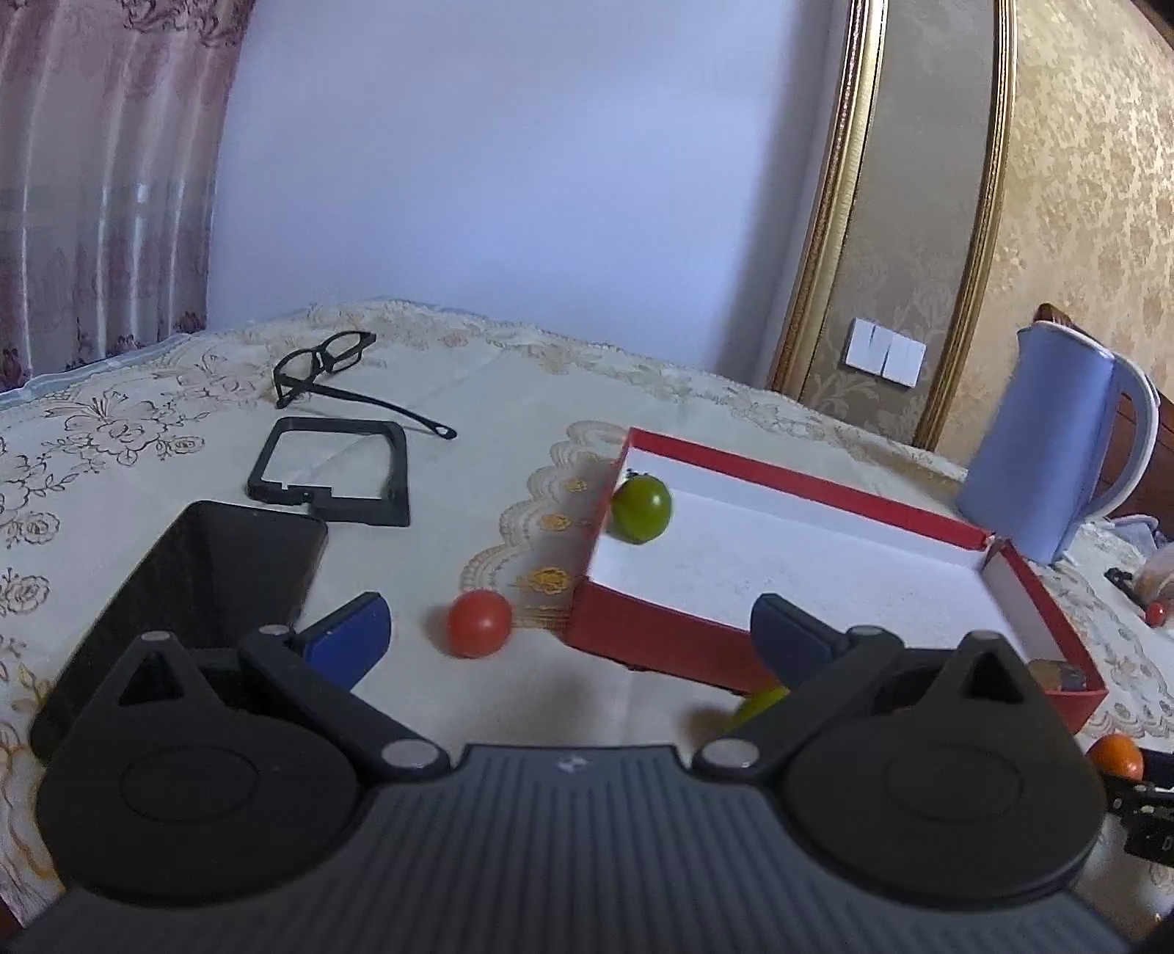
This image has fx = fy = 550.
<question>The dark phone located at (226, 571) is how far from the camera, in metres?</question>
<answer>0.192</answer>
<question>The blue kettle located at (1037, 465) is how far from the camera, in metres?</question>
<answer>0.390</answer>
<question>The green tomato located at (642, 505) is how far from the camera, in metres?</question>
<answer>0.288</answer>
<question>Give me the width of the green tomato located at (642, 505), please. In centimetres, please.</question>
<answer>3.3</answer>
